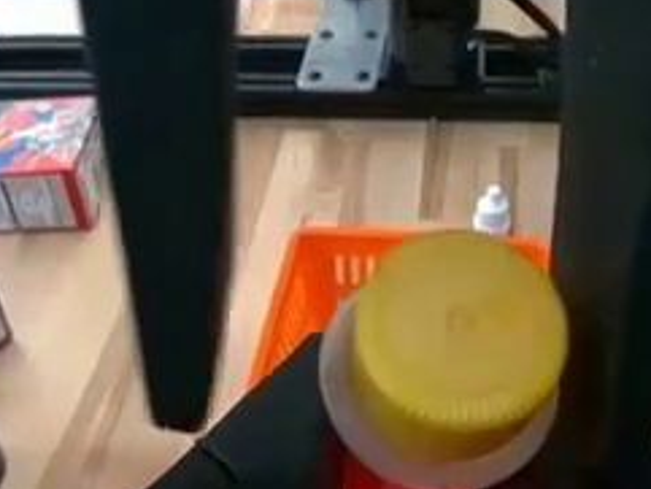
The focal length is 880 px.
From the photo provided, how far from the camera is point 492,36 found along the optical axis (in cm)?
56.9

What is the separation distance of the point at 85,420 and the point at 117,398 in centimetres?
1.7

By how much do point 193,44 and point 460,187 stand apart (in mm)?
444

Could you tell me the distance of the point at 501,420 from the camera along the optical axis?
65 mm

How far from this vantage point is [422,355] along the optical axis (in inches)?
2.58

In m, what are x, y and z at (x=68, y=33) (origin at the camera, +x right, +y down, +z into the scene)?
(-0.192, -0.158, 0.649)

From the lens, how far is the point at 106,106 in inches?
2.41

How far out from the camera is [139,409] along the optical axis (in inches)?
15.47

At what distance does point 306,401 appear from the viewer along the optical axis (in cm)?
8.7

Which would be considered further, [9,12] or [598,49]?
[9,12]

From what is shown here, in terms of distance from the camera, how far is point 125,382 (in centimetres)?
40.6

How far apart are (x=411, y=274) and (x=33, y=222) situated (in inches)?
17.73

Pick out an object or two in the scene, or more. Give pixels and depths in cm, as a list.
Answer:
- yellow cap (457, 363): 6.5 cm

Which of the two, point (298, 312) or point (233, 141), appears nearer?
point (233, 141)

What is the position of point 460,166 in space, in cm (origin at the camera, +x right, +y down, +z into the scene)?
(7.9, -4.6, 51.1)

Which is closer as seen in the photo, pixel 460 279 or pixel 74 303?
pixel 460 279

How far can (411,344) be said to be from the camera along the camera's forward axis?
66 mm

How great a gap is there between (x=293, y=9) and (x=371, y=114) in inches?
5.99
